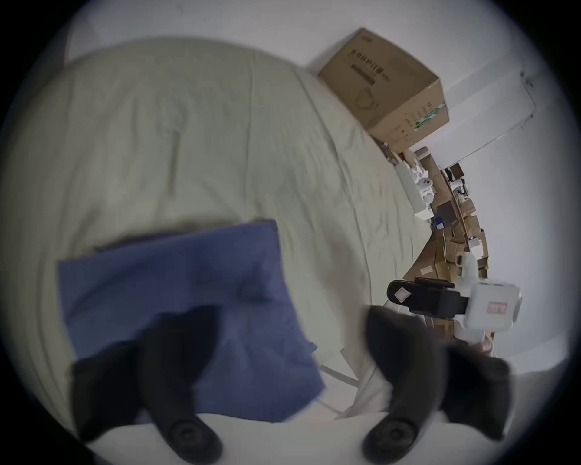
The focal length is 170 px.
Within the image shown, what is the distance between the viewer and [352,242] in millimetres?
311

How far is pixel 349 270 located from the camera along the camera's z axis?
28.3 centimetres

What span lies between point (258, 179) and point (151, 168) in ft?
0.517

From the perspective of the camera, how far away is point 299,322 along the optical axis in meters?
0.205

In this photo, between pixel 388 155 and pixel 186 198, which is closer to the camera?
pixel 186 198

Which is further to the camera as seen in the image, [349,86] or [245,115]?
[349,86]

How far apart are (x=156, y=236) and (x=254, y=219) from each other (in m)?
0.125

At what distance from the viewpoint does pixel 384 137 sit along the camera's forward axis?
78.3 cm

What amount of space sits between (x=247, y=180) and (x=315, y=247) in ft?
0.466

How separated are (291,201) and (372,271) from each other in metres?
0.215

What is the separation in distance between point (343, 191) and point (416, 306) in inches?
10.42

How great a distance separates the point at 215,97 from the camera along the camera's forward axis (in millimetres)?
266

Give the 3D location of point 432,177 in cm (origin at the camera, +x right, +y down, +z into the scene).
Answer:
(145.3, -57.0, 130.8)

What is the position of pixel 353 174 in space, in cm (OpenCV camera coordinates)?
(16.2, -15.0, 40.8)

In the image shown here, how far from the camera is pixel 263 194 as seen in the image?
24.3 cm

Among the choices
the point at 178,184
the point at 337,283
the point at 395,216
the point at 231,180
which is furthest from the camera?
the point at 395,216

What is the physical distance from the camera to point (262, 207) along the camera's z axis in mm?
235

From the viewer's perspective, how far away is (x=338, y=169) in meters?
0.374

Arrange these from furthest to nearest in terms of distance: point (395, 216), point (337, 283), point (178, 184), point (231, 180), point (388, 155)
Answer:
point (388, 155), point (395, 216), point (337, 283), point (231, 180), point (178, 184)

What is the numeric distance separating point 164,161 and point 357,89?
1.043 m

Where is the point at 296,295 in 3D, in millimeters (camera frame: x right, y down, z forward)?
(7, 81, 218)

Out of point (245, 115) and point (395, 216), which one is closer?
point (245, 115)

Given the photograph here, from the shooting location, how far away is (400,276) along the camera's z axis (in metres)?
0.389
